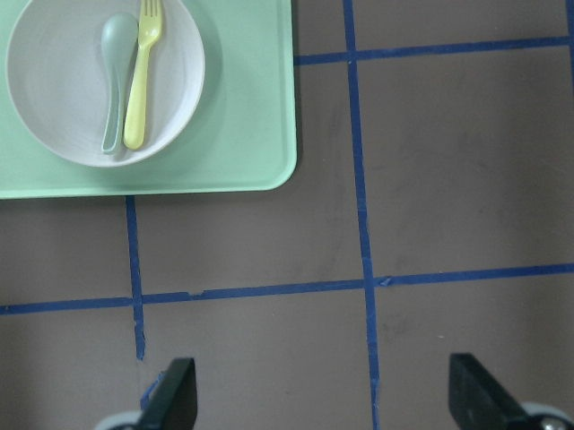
What's the camera depth reading for the surface at (293, 325)?
A) 20.3 cm B) 44.1 cm C) 29.9 cm D) 13.8 cm
B

Let me know the depth of the surface at (12, 95).
A) 41.2 cm B) 18.5 cm C) 27.6 cm D) 61.4 cm
A

camera to the surface at (134, 365) distance pls
A) 70.0 cm B) 44.0 cm
B

